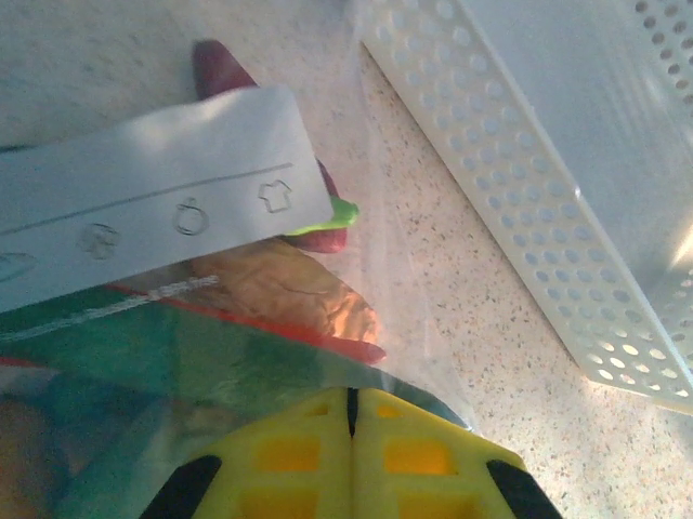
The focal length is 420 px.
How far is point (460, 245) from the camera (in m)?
0.27
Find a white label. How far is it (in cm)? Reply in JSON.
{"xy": [177, 184], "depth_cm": 12.8}
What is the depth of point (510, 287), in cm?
28.7
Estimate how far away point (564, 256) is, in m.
0.23
